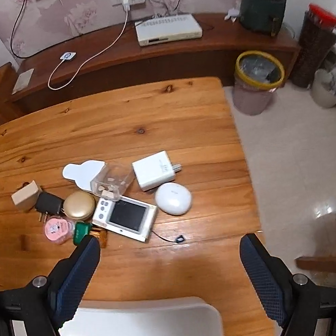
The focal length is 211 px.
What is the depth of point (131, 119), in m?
0.377
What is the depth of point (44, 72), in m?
0.885
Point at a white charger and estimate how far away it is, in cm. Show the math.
Pixel: (154, 170)
Opposite edges: (136, 178), (172, 163)
Span in the image = sqrt((172 - 136)^2 + (178 - 163)^2) = 39 px
Real span ≈ 5.7 cm
Depth = focal length * real span / span in the image = 211 * 5.7 / 39 = 30.8 cm
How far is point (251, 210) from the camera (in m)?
0.308
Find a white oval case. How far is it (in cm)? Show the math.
Pixel: (173, 198)
Opposite edges: (155, 193), (191, 204)
Span in the image = sqrt((191 - 155)^2 + (204 - 193)^2) = 38 px
Real span ≈ 5.6 cm
Depth = focal length * real span / span in the image = 211 * 5.6 / 38 = 31.1 cm
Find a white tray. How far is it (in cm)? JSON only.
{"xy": [147, 321], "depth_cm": 25.8}
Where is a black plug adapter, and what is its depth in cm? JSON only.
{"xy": [49, 204], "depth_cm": 30.6}
